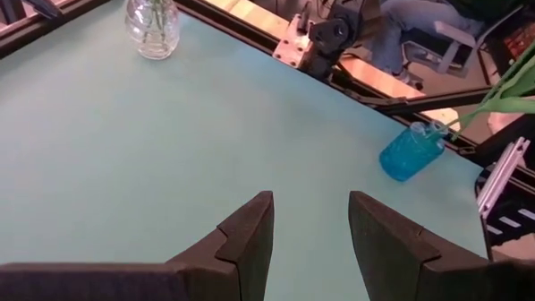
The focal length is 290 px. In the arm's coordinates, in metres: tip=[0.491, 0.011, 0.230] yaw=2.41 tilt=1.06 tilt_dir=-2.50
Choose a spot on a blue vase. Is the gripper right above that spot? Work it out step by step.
Blue vase: at (416, 148)
Spot straight below the gripper: below the picture
Gap right in the picture ≈ 0.250 m
Gap up in the picture ≈ 0.230 m
Picture right, in the arm's axes = (cos(yaw), sin(yaw)) = (cos(2.41), sin(2.41)) = (-0.744, 0.668)
Picture up, in the arm's axes = (-sin(yaw), cos(yaw)) = (-0.668, -0.744)
Move = gap right · picture right + gap up · picture up = 0.250 · (-0.744, 0.668) + 0.230 · (-0.668, -0.744) = (-0.340, -0.004) m
Target = tip + move = (0.491, 0.011) + (-0.340, -0.004) = (0.151, 0.007) m
Distance to move = √((-0.340)² + (-0.004)²) = 0.340 m
Lined up (within 0.02 m)? 0.340 ≥ 0.02, so no
